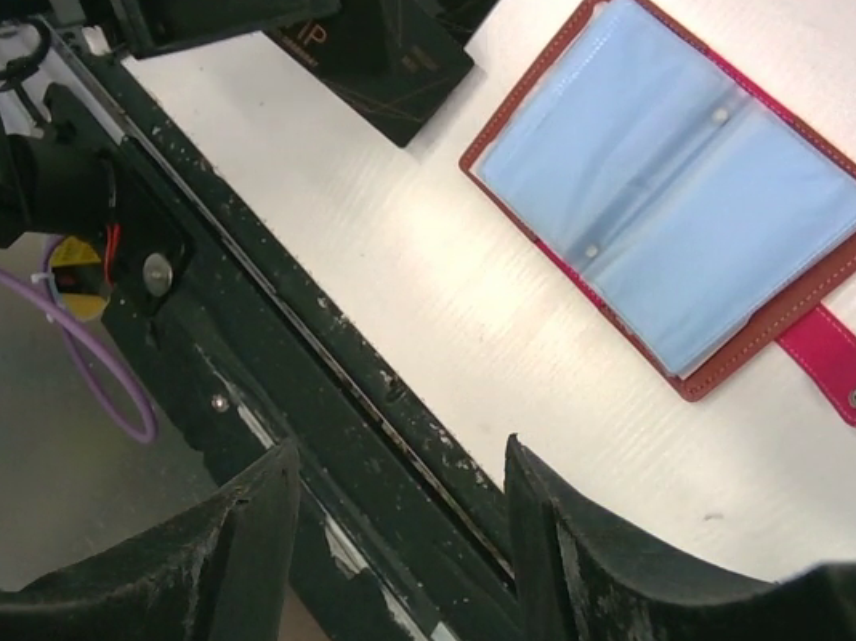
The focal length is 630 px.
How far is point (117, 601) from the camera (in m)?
0.06
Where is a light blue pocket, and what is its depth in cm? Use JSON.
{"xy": [675, 193], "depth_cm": 25.4}
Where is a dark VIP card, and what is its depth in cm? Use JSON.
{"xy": [380, 53], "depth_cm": 28.8}
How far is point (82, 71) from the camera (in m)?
0.46
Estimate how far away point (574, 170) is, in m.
0.27
